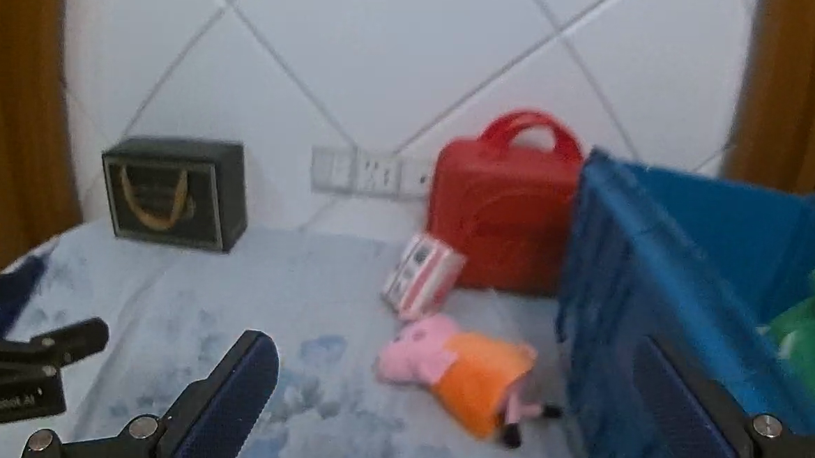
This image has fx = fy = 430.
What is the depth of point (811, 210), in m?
0.491
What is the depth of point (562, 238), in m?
0.669
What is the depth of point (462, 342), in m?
0.486
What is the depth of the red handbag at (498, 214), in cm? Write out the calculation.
Physical size ≈ 29.4 cm
Opposite edges: (484, 287), (519, 111)
Size in the image = sqrt((519 - 484)^2 + (287 - 111)^2) = 179 px
Distance = focal length * physical size / size in the image = 430 * 29.4 / 179 = 70.6 cm
